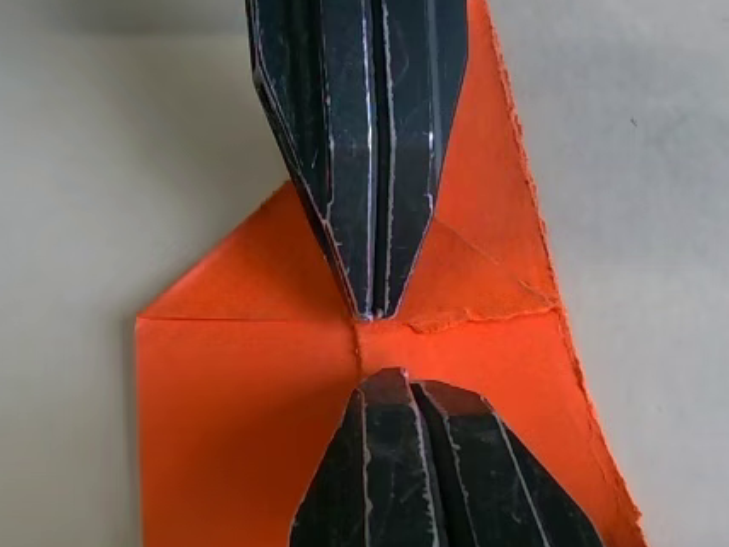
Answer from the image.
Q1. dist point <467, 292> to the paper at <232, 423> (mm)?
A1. Roughly 44 mm.

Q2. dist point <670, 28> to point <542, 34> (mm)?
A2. Roughly 32 mm.

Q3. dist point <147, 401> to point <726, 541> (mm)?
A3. Roughly 93 mm.

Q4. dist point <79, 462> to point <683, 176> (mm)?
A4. Roughly 122 mm.

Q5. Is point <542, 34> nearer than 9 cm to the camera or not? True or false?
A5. False.

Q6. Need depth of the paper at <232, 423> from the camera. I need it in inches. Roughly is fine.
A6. Close to 4 in.

